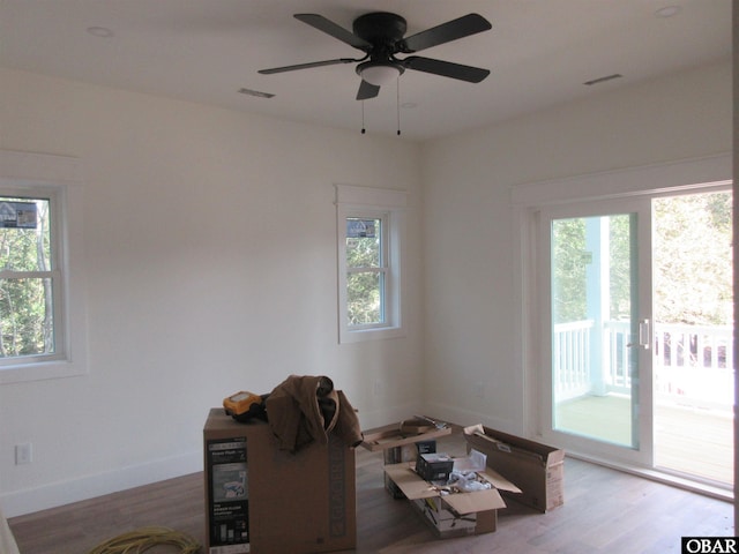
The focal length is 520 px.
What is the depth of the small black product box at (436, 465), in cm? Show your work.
Endpoints: (415, 467), (453, 467)
Real size: about 23.5 cm
Apparent size = 453 - 415 = 38 px
Distance = focal length * real size / apparent size = 520 * 23.5 / 38 = 321.6 cm
